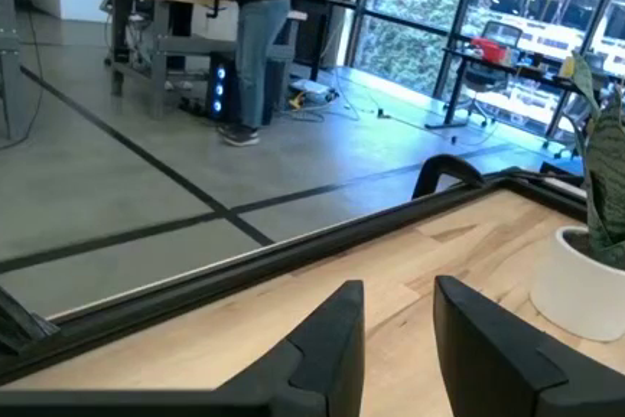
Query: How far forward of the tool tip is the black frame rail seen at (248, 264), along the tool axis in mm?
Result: 273 millimeters
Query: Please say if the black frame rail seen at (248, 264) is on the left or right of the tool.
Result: Left
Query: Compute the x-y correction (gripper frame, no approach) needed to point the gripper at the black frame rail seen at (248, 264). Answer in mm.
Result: 103 millimeters to the left and 123 millimeters down
